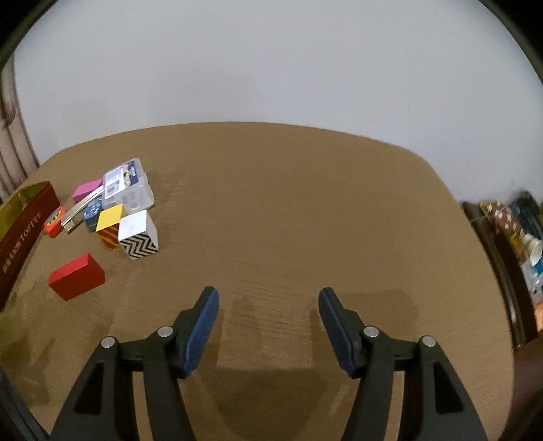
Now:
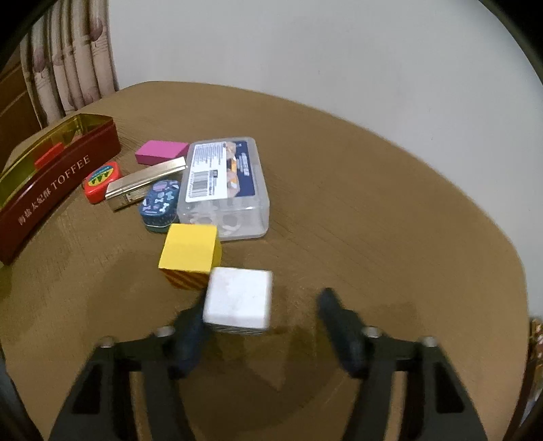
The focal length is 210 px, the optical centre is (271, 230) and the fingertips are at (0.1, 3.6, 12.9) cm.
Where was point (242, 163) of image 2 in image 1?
[131, 171]
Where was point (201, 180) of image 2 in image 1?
[111, 188]
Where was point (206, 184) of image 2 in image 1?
[114, 188]
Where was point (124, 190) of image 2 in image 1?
[71, 216]
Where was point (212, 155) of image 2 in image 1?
[116, 174]
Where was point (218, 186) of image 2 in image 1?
[120, 186]
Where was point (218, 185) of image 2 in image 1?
[119, 186]
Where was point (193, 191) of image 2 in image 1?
[107, 194]
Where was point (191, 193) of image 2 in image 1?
[107, 195]
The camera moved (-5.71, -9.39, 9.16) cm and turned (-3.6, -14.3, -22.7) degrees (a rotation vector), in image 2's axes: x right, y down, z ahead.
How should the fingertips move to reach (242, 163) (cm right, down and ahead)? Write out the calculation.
Same point in image 1: (131, 171)
Lens distortion: too large to triangulate
Estimated depth ~ 16.2 cm
Right of the camera ~ -2.3 cm
Down from the camera ~ -5.4 cm
Offset = (right, down, depth) - fingertips = (-2.3, -5.4, 16.2) - (0.1, 3.6, 12.9) = (-2.4, -9.0, 3.3) cm
Would closing now pinch that exact spot? no
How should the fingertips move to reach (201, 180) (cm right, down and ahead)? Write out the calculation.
Same point in image 1: (111, 188)
Lens distortion: too large to triangulate
Estimated depth ~ 14.8 cm
Right of the camera ~ -5.2 cm
Down from the camera ~ -3.7 cm
Offset = (right, down, depth) - fingertips = (-5.2, -3.7, 14.8) - (0.1, 3.6, 12.9) = (-5.3, -7.3, 1.9) cm
Would closing now pinch that exact spot? no
